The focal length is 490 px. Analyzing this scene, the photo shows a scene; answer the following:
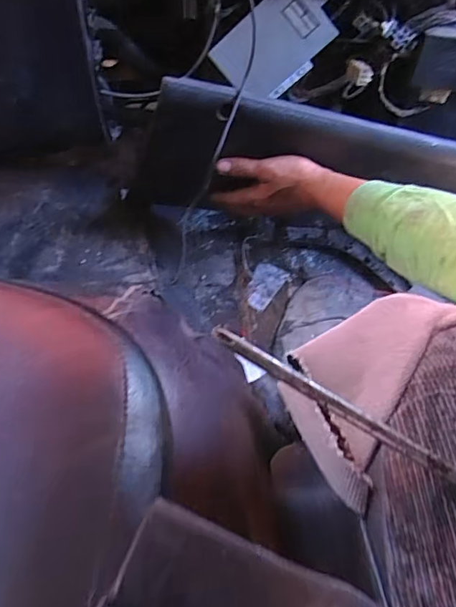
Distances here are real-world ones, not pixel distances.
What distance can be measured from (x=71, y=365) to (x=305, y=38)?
0.473 meters

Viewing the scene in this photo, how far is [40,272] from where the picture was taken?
0.650 meters

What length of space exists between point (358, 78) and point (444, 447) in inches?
17.39

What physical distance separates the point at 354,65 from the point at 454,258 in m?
0.275

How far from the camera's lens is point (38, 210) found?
2.349 feet

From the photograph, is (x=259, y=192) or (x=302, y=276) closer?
(x=259, y=192)

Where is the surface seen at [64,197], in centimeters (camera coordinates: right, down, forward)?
(-25.2, -16.6, 73.6)

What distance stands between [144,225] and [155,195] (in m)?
0.052

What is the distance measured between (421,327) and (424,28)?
41.1 cm

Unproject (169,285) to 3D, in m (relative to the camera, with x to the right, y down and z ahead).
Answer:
(-0.078, -0.027, 0.653)

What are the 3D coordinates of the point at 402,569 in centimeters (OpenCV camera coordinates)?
(5.6, 8.4, 17.1)

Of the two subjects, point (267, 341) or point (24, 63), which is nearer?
point (24, 63)

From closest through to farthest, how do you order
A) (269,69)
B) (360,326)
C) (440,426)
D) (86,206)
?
(440,426)
(360,326)
(269,69)
(86,206)

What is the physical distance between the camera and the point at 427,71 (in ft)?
1.715

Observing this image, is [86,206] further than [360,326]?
Yes

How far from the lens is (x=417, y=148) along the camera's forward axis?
552mm

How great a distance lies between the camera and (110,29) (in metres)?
0.557

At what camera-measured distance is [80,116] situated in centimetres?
56.3

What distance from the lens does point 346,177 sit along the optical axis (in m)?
0.516

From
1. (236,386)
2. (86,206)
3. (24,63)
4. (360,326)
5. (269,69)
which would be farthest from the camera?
(86,206)

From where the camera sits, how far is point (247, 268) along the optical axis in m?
0.807

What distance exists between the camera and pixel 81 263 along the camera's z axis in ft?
2.211

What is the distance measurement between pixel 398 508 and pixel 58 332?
5.91 inches
